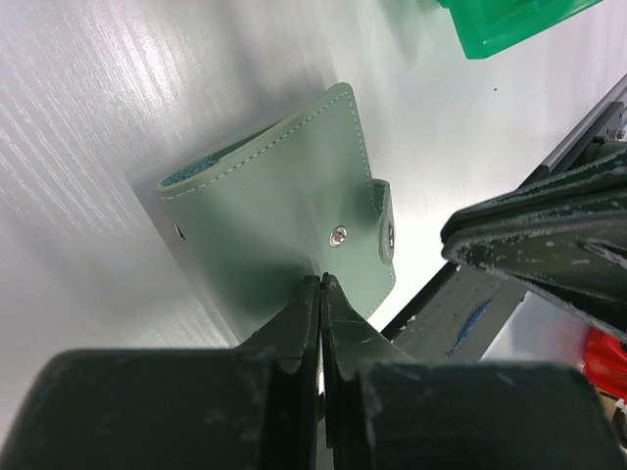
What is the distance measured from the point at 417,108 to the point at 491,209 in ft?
0.320

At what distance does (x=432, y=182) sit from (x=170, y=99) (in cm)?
15.3

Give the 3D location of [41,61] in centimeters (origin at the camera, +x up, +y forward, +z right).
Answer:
(4.1, 8.9, -6.5)

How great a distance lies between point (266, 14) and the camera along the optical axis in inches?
4.87

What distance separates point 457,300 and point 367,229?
0.483 feet

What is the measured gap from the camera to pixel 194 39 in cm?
11.1

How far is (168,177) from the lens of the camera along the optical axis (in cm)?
11.2

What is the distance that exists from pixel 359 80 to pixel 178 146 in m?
0.083

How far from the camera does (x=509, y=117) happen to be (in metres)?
0.263

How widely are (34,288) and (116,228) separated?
25 mm

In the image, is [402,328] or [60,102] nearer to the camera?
[60,102]

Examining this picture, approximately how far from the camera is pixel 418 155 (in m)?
0.203

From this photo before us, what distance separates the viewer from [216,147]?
0.407 ft

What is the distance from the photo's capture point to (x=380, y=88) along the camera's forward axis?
0.556 feet

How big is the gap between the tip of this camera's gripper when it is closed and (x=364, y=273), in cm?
2.9

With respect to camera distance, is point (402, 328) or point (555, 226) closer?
point (555, 226)

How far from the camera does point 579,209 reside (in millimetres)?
98

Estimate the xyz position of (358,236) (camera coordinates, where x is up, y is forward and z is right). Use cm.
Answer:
(0.0, 15.9, 1.6)

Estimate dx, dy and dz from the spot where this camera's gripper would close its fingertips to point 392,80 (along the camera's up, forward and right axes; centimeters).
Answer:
(9.0, 2.4, 3.3)

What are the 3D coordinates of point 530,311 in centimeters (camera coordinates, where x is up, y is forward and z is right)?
(-8.1, 40.5, 22.6)

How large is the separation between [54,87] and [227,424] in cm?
9.8

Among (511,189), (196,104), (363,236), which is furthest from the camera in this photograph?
(511,189)

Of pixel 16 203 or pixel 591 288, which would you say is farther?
pixel 591 288

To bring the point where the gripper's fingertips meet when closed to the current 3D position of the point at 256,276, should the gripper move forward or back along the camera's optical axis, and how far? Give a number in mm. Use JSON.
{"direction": "back", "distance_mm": 21}

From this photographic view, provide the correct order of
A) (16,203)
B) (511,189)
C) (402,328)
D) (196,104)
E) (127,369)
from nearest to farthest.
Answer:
1. (127,369)
2. (16,203)
3. (196,104)
4. (402,328)
5. (511,189)

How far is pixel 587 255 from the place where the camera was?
0.106 metres

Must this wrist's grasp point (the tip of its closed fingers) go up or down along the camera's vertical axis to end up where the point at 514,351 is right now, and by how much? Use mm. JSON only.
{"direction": "down", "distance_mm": 105}
